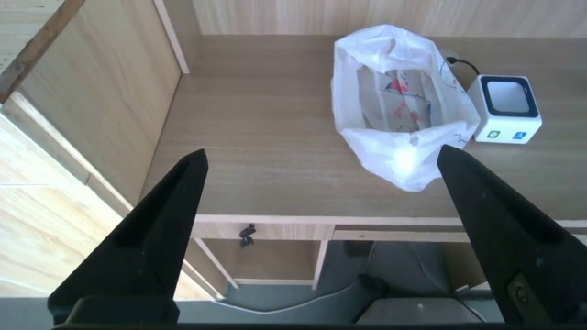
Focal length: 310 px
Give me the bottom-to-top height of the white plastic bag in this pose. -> 112 millimeters
